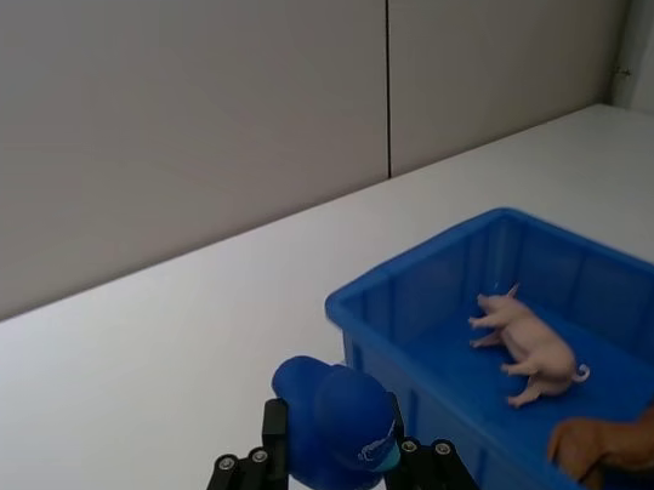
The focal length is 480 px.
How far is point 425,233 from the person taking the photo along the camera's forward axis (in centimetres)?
47.8

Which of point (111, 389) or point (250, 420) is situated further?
point (111, 389)

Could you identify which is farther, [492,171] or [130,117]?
[492,171]

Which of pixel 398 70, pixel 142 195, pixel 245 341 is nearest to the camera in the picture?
pixel 245 341

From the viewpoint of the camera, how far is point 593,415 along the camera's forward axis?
0.933ft

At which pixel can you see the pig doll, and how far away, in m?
(527, 347), 0.301 m

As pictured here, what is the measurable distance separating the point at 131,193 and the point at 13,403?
0.198 m

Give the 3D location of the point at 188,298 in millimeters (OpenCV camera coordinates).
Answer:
(-118, 46, 405)

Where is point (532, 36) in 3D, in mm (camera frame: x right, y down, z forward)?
(271, -275, 638)

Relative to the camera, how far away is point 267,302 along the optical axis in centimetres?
39.9

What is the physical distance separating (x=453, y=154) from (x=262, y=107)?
296 mm

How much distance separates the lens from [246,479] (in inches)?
5.65

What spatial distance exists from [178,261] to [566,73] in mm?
614

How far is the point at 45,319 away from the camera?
0.385 metres

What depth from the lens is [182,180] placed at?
17.94 inches

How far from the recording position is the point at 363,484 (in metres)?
0.153

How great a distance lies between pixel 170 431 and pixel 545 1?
26.05 inches

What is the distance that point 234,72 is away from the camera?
445 millimetres
